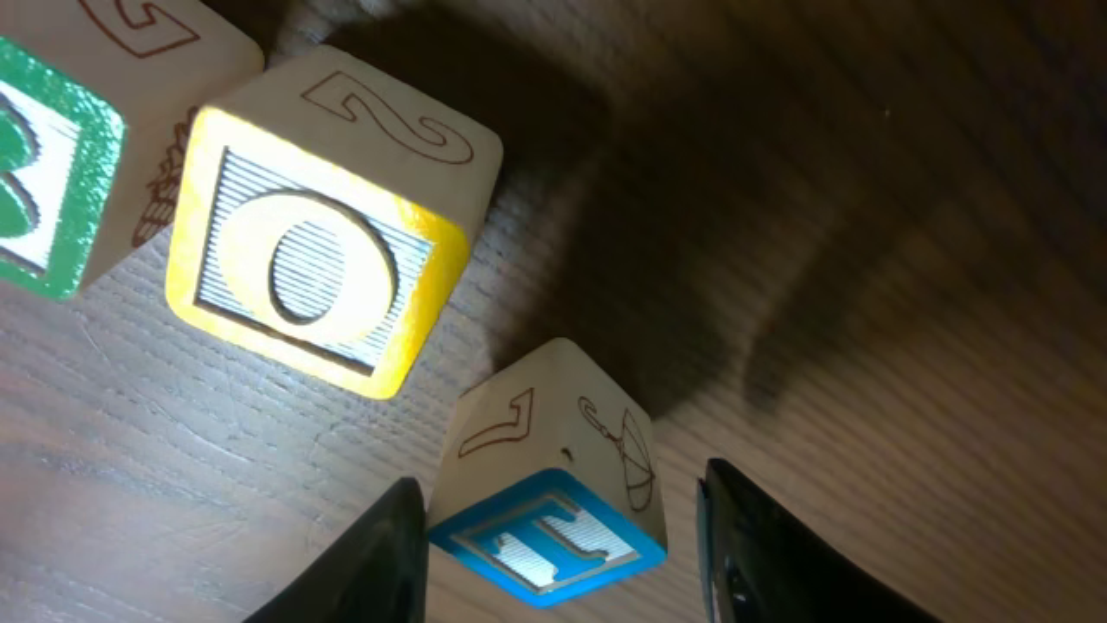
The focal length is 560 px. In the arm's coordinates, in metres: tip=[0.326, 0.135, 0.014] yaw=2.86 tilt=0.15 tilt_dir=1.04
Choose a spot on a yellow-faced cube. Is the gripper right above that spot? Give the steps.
Yellow-faced cube: pixel (336, 187)
Where the gripper would land: (547, 515)
Gap right in the picture: about -0.022 m
Gap up in the picture: about 0.060 m
Picture right, in the arm's axes = (cos(yaw), sin(yaw)) = (cos(2.86), sin(2.86)) = (-0.961, 0.278)
Picture up, in the arm's axes = (-sin(yaw), cos(yaw)) = (-0.278, -0.961)
Move = gap right * picture right + gap up * picture up = -0.022 * (-0.961, 0.278) + 0.060 * (-0.278, -0.961) = (0.004, -0.064) m
New position = tip + move = (0.326, 0.135) + (0.004, -0.064) = (0.330, 0.071) m
Distance to move = sqrt(0.004^2 + (-0.064)^2) = 0.064 m
Lined up (within 0.02 m)? 0.064 >= 0.02, so no
